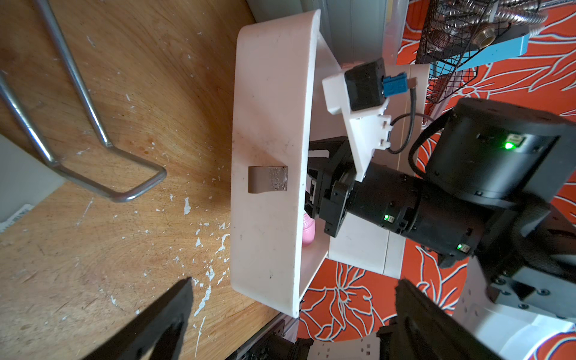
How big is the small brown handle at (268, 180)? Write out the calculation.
True size ≈ 3.1 cm
Edge pixels: (248, 180), (287, 180)
Size in pixels = 287 - 248 = 39 px
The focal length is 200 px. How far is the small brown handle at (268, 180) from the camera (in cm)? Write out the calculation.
Depth = focal length · true size / size in pixels = 200 · 3.1 / 39 = 15.9 cm
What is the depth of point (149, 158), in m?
0.195
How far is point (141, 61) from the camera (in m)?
0.179
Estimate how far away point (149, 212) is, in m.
0.201
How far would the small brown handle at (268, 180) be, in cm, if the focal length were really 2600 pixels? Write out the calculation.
Depth = focal length · true size / size in pixels = 2600 · 3.1 / 39 = 206.7 cm
